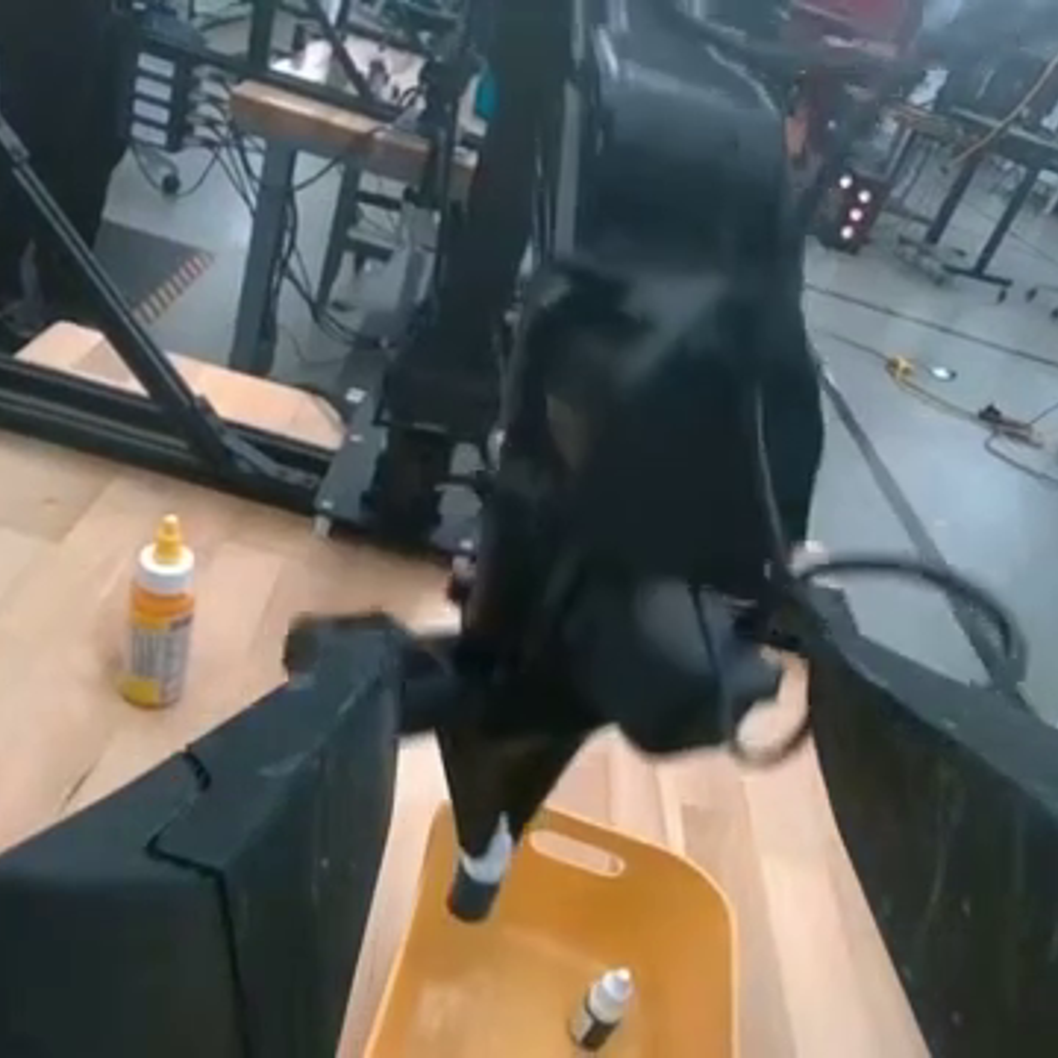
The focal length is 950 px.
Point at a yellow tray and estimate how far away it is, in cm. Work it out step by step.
Location: (606, 906)
Edges: (409, 931), (733, 931)
Span in pixels = 733 - 409 = 324 px
Actual span ≈ 15.3 cm
Distance = focal length · actual span / span in pixels = 950 · 15.3 / 324 = 44.9 cm
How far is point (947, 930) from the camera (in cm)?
7.5
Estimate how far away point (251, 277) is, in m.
2.017
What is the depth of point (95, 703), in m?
0.526
